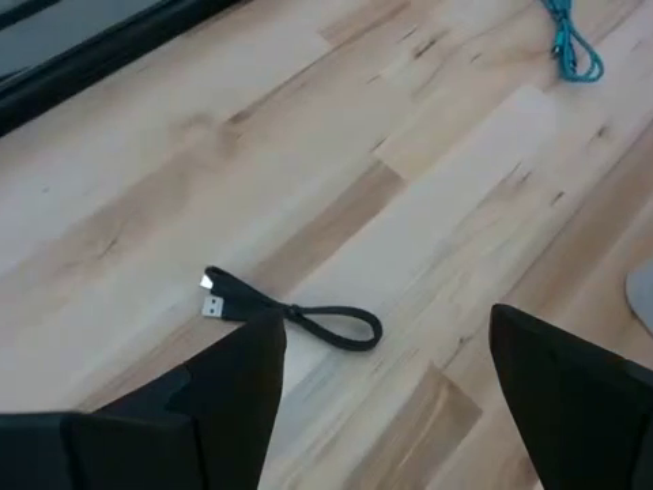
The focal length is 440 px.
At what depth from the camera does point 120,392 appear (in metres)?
0.253

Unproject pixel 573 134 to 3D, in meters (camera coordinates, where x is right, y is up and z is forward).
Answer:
(0.194, 0.087, 0.336)

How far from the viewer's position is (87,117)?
0.330 metres

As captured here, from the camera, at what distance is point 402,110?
0.341 m

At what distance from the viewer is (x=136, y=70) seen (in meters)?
0.350

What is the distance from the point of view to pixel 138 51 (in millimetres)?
352

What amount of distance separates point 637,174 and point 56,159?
424mm

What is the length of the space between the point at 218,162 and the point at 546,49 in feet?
0.971

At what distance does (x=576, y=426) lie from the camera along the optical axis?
0.231ft

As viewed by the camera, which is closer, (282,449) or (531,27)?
(282,449)

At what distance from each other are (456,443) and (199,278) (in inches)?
7.16

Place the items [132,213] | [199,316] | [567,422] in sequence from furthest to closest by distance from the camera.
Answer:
[132,213] > [199,316] > [567,422]

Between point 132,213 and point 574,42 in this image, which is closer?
point 132,213

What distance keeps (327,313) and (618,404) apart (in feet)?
0.694

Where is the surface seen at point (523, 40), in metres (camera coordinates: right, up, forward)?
(0.173, 0.180, 0.378)

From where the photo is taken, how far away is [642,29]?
38.8 centimetres

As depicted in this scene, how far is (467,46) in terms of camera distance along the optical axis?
372mm

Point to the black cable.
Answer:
(295, 316)
